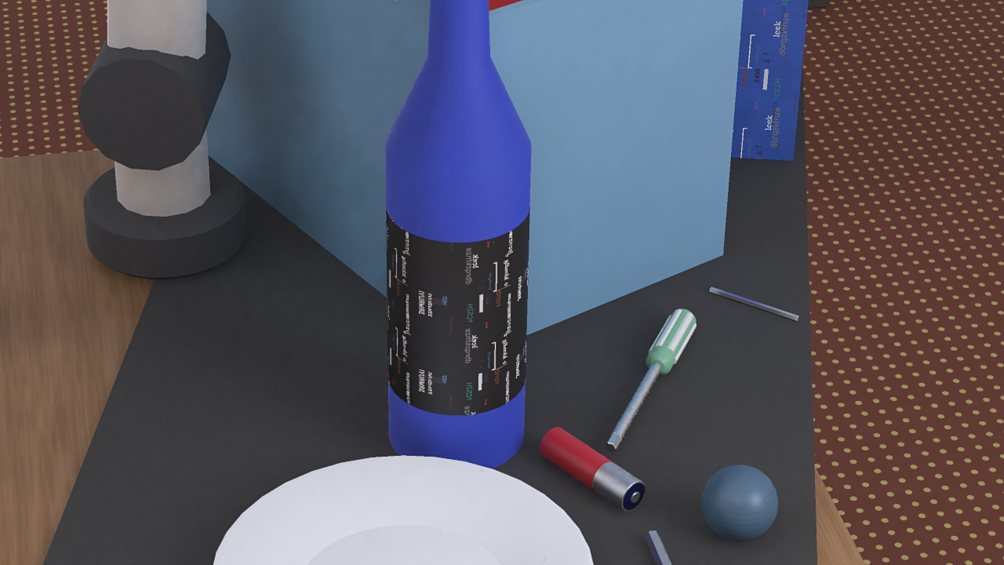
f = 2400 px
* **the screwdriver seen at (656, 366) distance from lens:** 4.5 ft.
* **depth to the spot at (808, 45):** 11.5 ft.
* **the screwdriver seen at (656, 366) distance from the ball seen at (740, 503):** 0.5 ft.
